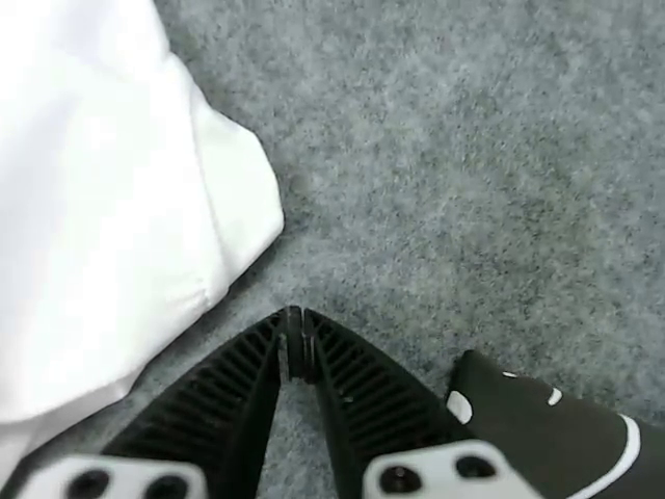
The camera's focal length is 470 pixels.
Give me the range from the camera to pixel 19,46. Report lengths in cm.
roughly 13.1 cm

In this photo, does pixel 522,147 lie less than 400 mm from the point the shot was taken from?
yes

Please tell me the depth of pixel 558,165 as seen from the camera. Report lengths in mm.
roughly 170 mm

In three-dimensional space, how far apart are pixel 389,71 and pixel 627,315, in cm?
roughly 12.3 cm

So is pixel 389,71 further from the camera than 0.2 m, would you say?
no

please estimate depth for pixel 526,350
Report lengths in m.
roughly 0.168 m

